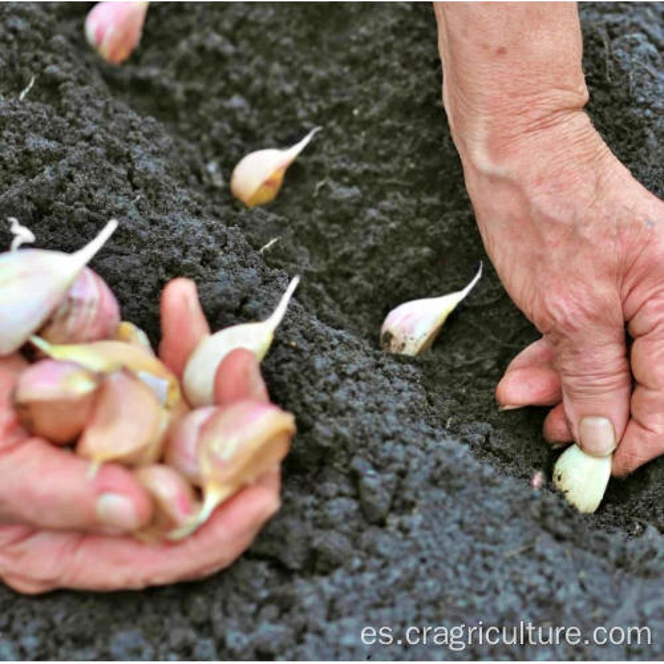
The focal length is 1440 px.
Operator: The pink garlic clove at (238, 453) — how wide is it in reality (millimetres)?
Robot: about 21 mm
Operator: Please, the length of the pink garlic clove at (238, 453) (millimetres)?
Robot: about 45 mm
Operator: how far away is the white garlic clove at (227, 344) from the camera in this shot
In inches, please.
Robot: about 16.7 in
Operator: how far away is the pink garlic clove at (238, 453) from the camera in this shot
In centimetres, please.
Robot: about 38.0 cm
